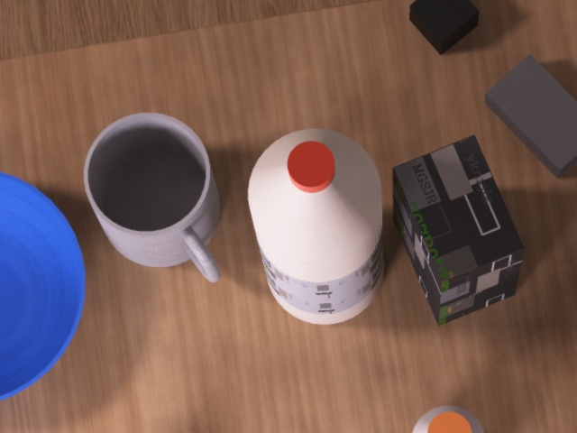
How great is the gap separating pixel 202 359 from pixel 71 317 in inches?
4.10

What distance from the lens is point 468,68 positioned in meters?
2.00

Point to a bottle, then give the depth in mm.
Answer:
[319,225], 1709 mm

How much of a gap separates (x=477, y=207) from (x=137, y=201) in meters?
0.30

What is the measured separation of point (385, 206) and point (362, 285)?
0.12m

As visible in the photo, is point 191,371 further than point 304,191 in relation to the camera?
Yes

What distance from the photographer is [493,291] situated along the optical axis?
1911mm

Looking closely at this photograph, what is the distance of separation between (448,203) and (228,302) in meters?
0.23

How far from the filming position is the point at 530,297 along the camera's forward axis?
77.10 inches

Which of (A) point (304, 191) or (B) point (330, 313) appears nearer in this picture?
(A) point (304, 191)

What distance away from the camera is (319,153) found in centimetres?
166.8

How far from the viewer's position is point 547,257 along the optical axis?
6.445ft

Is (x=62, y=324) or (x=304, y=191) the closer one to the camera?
(x=304, y=191)

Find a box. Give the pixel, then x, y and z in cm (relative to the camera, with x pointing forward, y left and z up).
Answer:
(456, 230), at (180.7, -11.5, -1.0)

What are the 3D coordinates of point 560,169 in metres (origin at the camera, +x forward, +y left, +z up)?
(1.951, -0.200, 0.035)

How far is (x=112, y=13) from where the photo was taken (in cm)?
282.1

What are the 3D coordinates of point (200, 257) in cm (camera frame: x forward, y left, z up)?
(188.4, 6.2, -2.9)

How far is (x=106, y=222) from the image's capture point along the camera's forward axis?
1.87 m

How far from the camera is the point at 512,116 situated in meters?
1.96
